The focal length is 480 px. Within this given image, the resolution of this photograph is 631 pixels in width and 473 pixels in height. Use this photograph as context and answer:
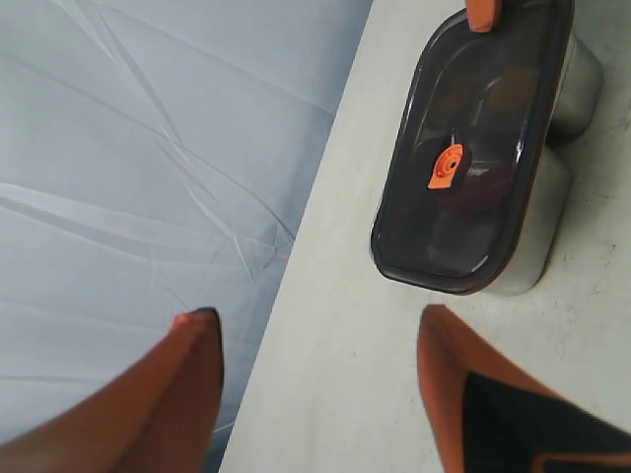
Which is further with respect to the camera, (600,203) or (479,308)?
(479,308)

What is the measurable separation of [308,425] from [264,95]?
483 millimetres

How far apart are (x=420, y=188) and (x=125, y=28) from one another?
1.624 ft

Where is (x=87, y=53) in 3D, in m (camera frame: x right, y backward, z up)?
(-0.295, -0.636, 0.208)

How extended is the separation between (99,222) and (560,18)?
583 millimetres

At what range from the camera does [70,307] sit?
64.7 cm

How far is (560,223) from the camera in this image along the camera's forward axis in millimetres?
350

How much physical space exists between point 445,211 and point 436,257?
33mm

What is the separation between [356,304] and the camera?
0.535m

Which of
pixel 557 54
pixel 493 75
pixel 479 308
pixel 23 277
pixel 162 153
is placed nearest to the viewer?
pixel 557 54

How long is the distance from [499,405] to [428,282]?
26.3cm

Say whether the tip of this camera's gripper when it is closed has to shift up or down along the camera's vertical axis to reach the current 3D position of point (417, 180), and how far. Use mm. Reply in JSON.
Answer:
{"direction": "up", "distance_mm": 58}

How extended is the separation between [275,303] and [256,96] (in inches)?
12.61

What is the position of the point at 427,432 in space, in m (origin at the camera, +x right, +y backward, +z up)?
(0.090, -0.390, -0.174)

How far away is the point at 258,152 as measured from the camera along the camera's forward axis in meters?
0.767

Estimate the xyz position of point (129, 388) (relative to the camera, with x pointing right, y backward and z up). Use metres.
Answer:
(-0.030, -0.080, -0.029)

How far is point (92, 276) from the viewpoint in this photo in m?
0.658

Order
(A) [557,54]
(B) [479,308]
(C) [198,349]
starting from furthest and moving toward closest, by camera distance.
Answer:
(B) [479,308] → (A) [557,54] → (C) [198,349]

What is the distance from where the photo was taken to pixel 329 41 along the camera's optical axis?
0.813 m

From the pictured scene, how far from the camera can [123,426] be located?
69mm

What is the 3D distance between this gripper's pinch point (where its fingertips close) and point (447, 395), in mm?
33

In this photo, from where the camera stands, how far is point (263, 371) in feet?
2.219

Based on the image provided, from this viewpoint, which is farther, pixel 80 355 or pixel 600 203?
pixel 80 355

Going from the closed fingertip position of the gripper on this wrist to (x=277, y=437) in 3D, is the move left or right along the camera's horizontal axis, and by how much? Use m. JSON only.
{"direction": "left", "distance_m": 0.046}

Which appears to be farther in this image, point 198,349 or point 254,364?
point 254,364

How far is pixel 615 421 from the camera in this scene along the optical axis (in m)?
0.276

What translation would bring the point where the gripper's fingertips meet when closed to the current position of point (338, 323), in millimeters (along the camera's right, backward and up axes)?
(26, -434, -93)
